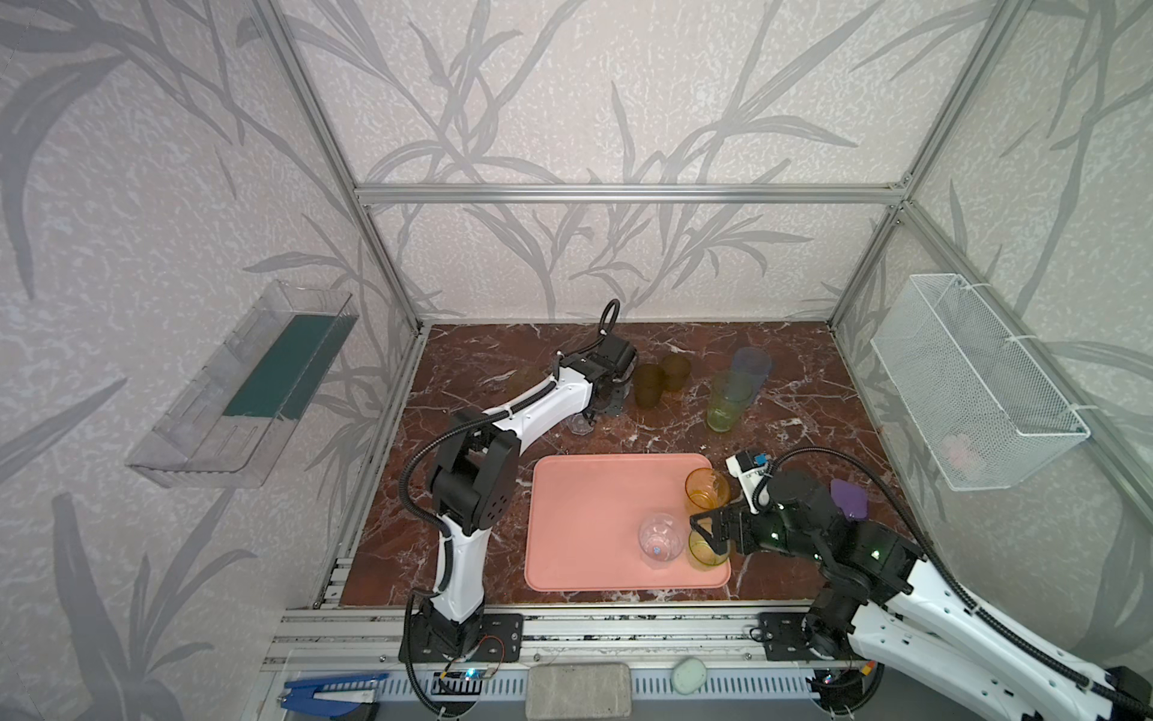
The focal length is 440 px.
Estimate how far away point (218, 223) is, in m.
0.654
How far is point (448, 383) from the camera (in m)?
1.113
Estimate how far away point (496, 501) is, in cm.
53.2
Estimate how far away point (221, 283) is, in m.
0.660
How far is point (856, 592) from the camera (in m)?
0.524
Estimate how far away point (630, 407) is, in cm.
106.6
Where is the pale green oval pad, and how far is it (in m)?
(689, 675), 0.698 m
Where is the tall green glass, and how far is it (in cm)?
(728, 395), 94.0 cm
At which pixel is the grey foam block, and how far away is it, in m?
(555, 691), 0.679 m
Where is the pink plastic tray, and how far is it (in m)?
(582, 534), 0.856 m
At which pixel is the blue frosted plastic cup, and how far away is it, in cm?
(750, 368), 100.7 cm
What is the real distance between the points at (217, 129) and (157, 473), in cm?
49.2
